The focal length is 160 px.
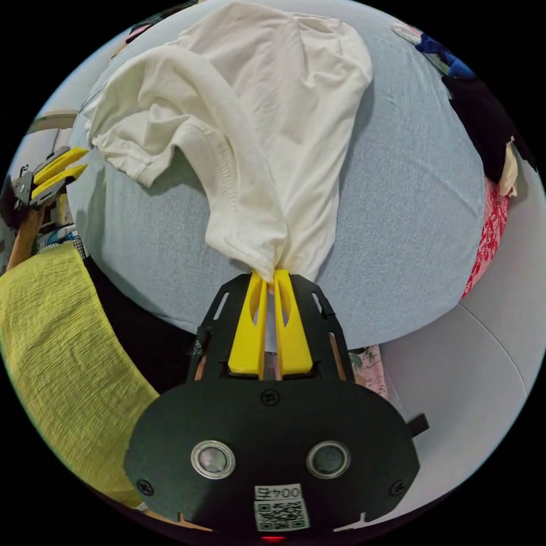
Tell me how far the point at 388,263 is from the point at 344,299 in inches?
5.49

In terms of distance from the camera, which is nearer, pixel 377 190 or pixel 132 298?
pixel 377 190

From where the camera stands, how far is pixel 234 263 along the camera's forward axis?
0.35m

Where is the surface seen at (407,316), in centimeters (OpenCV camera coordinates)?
(42.0, 11.8, 37.0)

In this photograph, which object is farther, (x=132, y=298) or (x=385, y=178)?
(x=132, y=298)

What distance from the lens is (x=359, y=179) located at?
253 millimetres

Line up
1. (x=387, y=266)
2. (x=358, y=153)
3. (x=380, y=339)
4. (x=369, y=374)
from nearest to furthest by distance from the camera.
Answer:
(x=358, y=153)
(x=387, y=266)
(x=380, y=339)
(x=369, y=374)

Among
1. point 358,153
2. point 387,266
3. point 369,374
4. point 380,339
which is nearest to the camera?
point 358,153

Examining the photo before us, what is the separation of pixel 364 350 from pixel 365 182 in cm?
170.9

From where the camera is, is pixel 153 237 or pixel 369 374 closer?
pixel 153 237

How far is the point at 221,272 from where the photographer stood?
1.180 ft

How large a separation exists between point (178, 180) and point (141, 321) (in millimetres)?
427

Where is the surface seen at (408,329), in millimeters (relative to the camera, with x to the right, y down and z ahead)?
(460, 170, 393)

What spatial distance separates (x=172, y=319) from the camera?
1.452 feet

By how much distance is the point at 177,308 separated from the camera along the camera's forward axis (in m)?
0.42

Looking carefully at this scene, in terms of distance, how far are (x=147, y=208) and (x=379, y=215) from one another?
21.51 inches

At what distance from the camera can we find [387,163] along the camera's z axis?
0.23 meters

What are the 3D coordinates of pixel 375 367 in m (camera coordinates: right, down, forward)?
(1.022, 0.872, 1.197)

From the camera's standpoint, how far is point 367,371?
1.22 metres

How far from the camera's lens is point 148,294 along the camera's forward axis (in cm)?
41.3

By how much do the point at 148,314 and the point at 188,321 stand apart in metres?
0.16

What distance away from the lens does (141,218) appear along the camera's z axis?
317 mm

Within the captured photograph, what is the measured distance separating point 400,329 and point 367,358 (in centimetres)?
126.0
